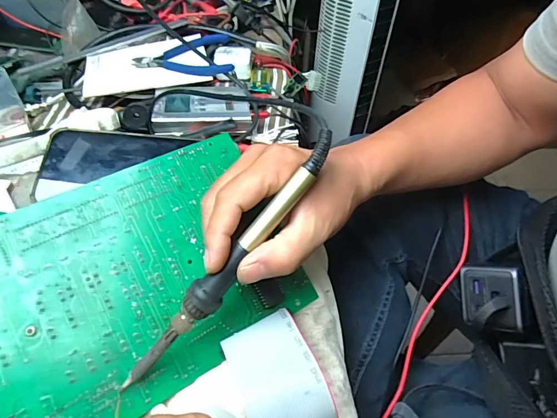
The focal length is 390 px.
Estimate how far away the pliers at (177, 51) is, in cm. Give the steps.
Edges: (135, 58), (223, 43)
Real size across the line of sight ~ 10.8 cm
Apparent size = sqrt((223 - 135)**2 + (58 - 43)**2) = 89 px
Depth = focal length * real size / apparent size = 390 * 10.8 / 89 = 47.3 cm
